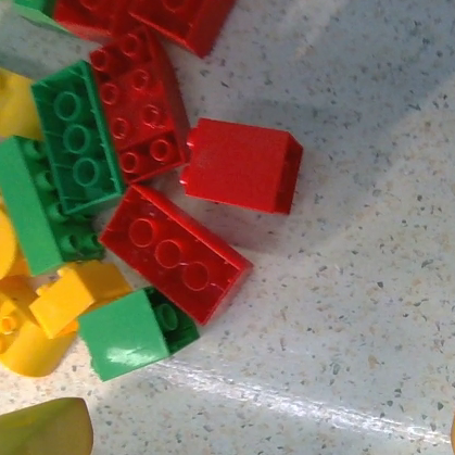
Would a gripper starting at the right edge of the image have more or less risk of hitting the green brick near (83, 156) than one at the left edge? less
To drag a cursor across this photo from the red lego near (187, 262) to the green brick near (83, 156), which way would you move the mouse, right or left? left
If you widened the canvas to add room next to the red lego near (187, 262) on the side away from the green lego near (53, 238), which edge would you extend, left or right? right
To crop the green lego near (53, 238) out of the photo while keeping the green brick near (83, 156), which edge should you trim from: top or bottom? bottom
